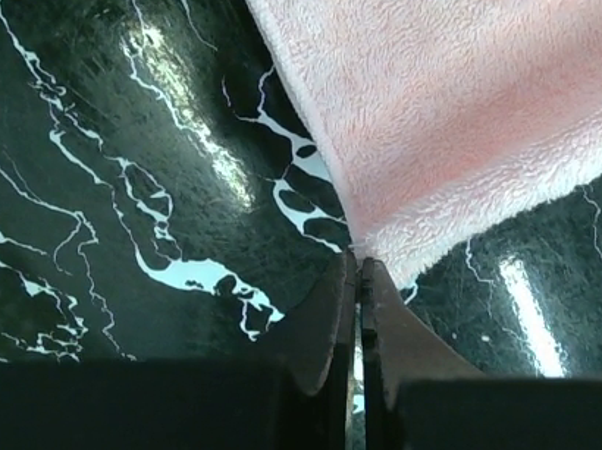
Looking at point x=132, y=308 and point x=215, y=132, the camera sits closer to point x=215, y=132.
Relative to the camera, point x=248, y=145 is deeper than point x=439, y=8 by 3 centimetres.
Comparing point x=598, y=254 and point x=243, y=38, the smaller distance from the camera belongs to point x=243, y=38.
